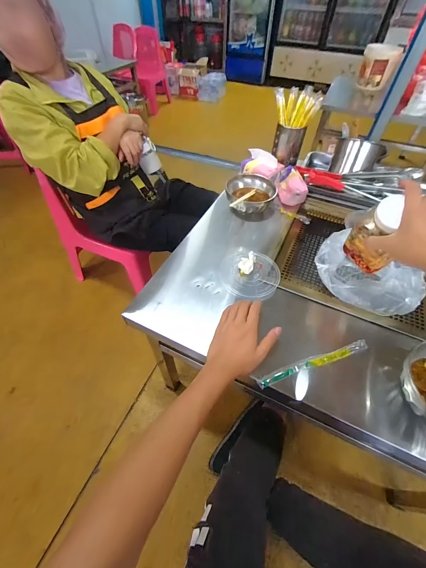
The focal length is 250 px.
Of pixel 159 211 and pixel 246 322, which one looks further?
pixel 159 211

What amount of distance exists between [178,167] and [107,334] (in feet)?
3.546

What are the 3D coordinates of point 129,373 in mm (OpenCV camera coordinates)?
(-344, 372, 1033)

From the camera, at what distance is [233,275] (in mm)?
615

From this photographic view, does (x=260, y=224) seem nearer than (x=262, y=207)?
No

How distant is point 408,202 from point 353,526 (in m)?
0.722

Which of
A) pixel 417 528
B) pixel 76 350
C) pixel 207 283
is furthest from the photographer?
pixel 76 350

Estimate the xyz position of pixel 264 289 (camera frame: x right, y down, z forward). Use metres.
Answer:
(0.123, 0.012, 0.598)

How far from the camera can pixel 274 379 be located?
1.525 feet

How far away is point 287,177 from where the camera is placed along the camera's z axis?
31.81 inches

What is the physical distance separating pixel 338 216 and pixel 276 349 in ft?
1.678

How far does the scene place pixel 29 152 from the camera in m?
0.710

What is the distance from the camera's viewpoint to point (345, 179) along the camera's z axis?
0.795 meters

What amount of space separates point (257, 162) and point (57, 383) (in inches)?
43.14

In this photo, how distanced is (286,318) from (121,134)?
2.497ft

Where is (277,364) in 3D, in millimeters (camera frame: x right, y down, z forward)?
(131, 162, 506)

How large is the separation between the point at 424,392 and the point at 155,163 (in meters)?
0.966

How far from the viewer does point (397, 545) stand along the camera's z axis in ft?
1.747

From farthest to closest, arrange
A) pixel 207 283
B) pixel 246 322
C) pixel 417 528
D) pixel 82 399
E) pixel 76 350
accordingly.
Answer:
pixel 76 350, pixel 82 399, pixel 417 528, pixel 207 283, pixel 246 322

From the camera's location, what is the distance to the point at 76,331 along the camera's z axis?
3.543 ft

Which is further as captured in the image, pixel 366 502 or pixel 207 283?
pixel 366 502

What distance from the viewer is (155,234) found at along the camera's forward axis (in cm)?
83.3

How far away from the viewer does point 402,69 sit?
1.286 meters
